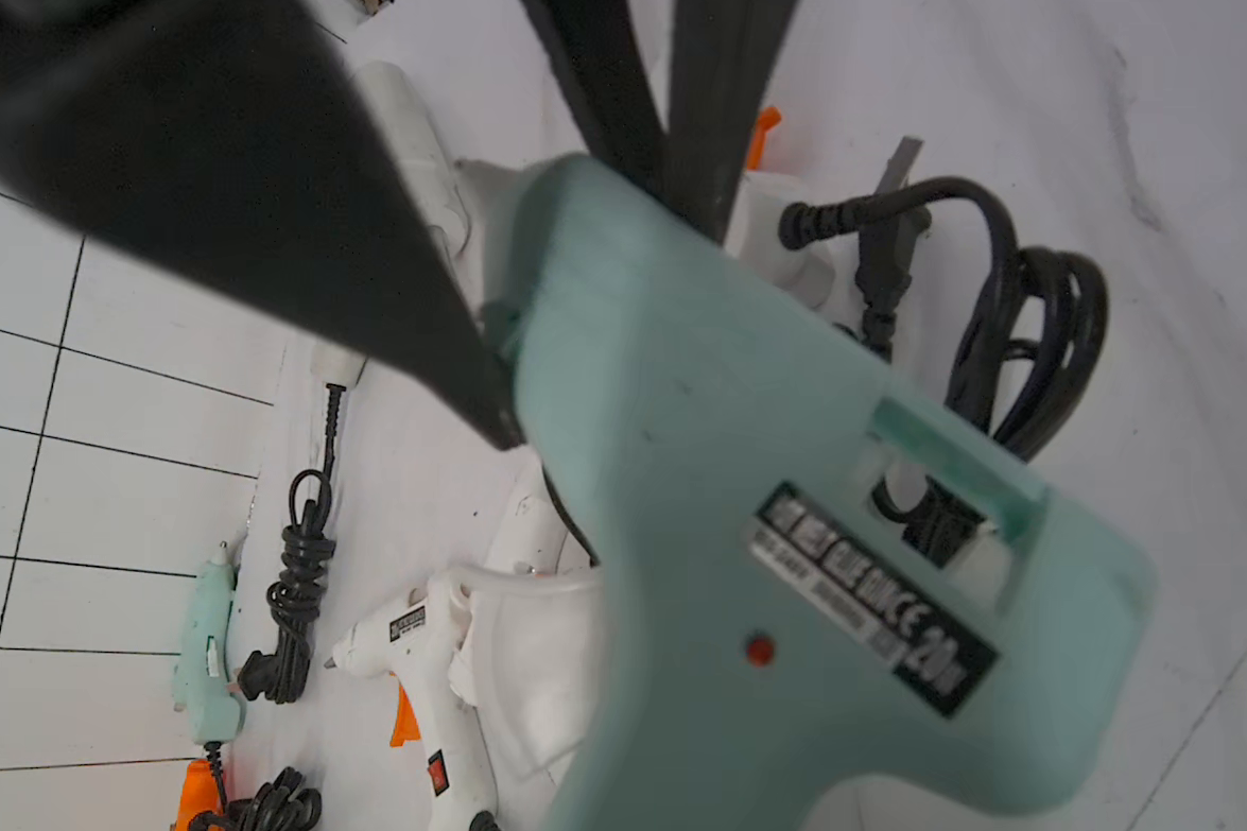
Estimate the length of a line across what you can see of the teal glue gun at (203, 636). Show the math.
True size ~ 11.4 cm
Edge pixels: (200, 571), (210, 743)
Size in the image = sqrt((210 - 200)**2 + (743 - 571)**2) = 172 px
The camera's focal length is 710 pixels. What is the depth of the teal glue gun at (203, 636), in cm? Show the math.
Depth = focal length * true size / size in the image = 710 * 11.4 / 172 = 47.1 cm
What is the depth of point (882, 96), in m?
0.21
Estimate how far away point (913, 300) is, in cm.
19.5
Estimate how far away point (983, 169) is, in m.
0.19
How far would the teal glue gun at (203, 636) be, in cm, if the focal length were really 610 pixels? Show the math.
Depth = focal length * true size / size in the image = 610 * 11.4 / 172 = 40.4 cm
